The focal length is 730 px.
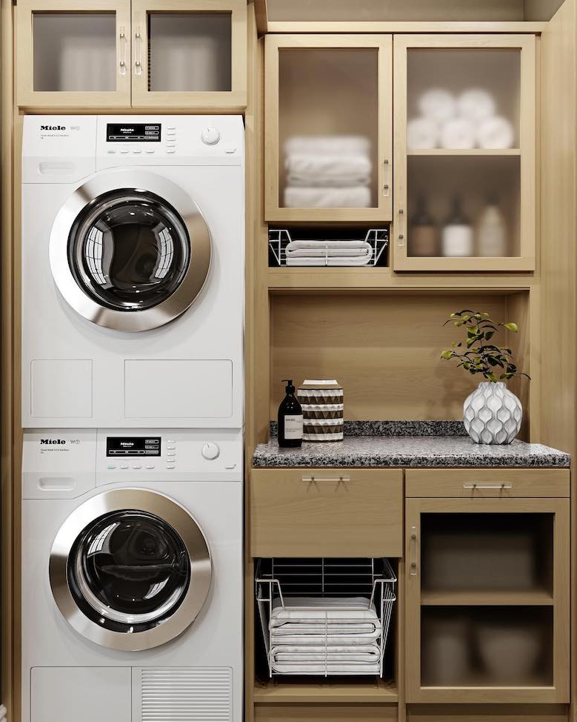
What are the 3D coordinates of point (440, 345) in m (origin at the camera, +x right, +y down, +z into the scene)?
(0.59, -0.06, 2.85)

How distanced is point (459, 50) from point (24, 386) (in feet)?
5.97

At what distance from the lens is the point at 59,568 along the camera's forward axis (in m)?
2.18

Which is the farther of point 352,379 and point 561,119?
point 352,379

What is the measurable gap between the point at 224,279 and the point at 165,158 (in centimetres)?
41

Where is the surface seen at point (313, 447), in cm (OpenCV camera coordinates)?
(8, 29, 245)

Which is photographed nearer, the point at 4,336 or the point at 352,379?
the point at 4,336

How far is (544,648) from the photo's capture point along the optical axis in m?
2.26

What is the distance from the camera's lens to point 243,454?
7.33ft

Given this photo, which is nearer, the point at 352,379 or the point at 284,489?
the point at 284,489

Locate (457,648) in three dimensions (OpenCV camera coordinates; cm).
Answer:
(52, 89, 227)

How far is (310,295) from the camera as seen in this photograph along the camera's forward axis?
282cm

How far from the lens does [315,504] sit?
7.33ft

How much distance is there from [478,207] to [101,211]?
126cm

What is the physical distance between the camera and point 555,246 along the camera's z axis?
239 cm

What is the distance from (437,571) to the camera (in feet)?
7.51

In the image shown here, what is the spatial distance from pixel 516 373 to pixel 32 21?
1962mm

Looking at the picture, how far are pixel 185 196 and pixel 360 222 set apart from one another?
2.15 feet

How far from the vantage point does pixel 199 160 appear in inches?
86.8

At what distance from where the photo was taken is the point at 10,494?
2235mm

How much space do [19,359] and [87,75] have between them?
89 centimetres
